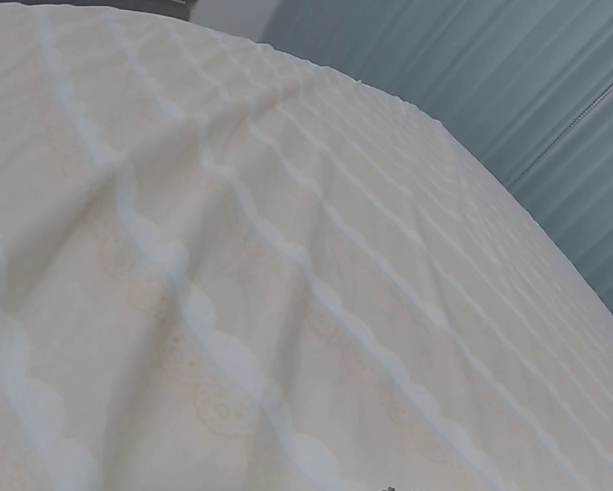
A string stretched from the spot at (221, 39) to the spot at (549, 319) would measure 23.4 inches.
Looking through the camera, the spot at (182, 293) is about 6.1 inches away.
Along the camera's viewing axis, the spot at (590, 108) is 39.8 inches out.
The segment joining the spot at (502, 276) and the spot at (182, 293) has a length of 15.0 inches.
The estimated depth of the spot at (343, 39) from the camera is 66.4 inches.
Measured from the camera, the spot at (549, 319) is 15.1 inches away.
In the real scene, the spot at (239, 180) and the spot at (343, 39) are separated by 69.8 inches, point to point.
